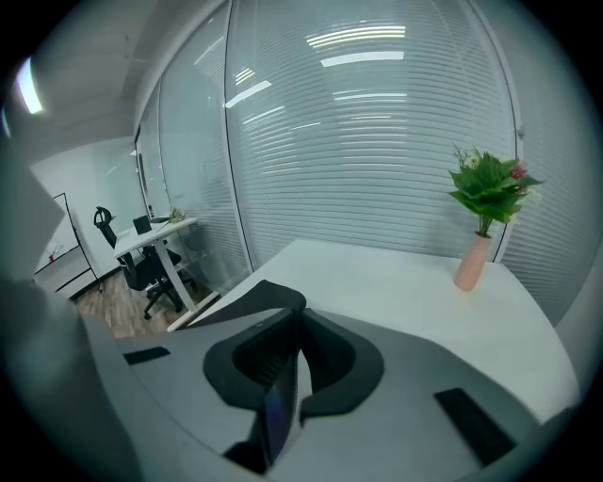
Which is at a greater distance from the camera, the spot at (x=423, y=317) or the spot at (x=257, y=248)? Answer in a sentence. Answer: From the camera's viewpoint, the farther of the spot at (x=423, y=317) and the spot at (x=257, y=248) is the spot at (x=257, y=248).
Depth ordering question: the spot at (x=225, y=258) in front of the spot at (x=428, y=293) relative to the camera? Reply YES or NO. Answer: NO.
does the spot at (x=187, y=267) exceed 100 centimetres in distance from the camera
Reply YES or NO. Answer: YES.
Depth estimate for the spot at (x=195, y=298), please. A rough figure will do. Answer in a sentence. Answer: From the lens, the spot at (x=195, y=298) is about 124 centimetres away.
Is it more than 50 centimetres from the camera to the spot at (x=229, y=228)? Reply YES or NO. Answer: YES.
